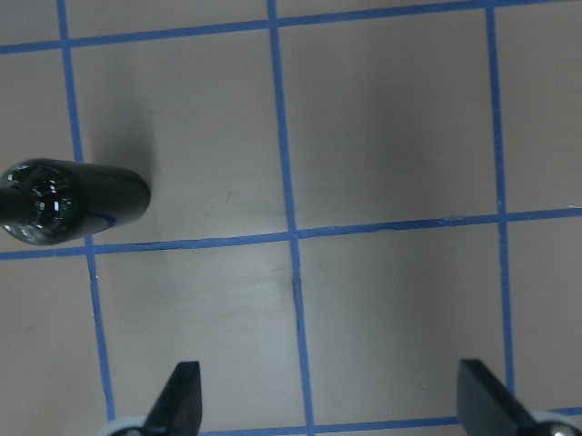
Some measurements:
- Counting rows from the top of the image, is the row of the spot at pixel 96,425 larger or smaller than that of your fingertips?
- The row number is larger for the spot at pixel 96,425.
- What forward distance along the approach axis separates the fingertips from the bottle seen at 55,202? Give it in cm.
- Looks like 15.0 cm.
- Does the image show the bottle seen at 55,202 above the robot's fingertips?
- Yes.
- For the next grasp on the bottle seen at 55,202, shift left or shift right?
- Left, I think.
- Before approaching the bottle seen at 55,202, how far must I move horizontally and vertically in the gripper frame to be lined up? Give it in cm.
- It's 18.4 cm to the left and 5.5 cm up.
